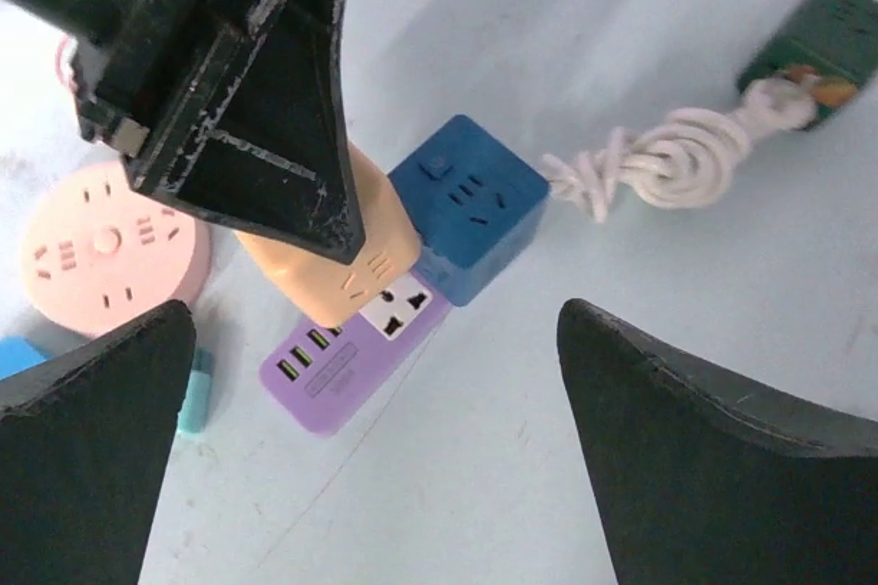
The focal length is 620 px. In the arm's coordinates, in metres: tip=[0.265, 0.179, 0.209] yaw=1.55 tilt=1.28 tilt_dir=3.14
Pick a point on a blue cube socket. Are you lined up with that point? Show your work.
Blue cube socket: pixel (474, 191)
Going straight down, the gripper lands at: (397, 416)
Offset right in the picture ≈ 0.038 m
Offset up in the picture ≈ 0.088 m
Picture right, in the arm's axes = (cos(yaw), sin(yaw)) = (cos(1.55), sin(1.55)) = (0.021, 1.000)
Picture up, in the arm's axes = (-sin(yaw), cos(yaw)) = (-1.000, 0.021)
Move = offset right · picture right + offset up · picture up = 0.038 · (0.021, 1.000) + 0.088 · (-1.000, 0.021) = (-0.087, 0.040) m
New position = tip + move = (0.265, 0.179) + (-0.087, 0.040) = (0.178, 0.219) m
Length of the move = √((-0.087)² + 0.040²) = 0.096 m
Lined up (within 0.02 m)? 0.096 ≥ 0.02, so no
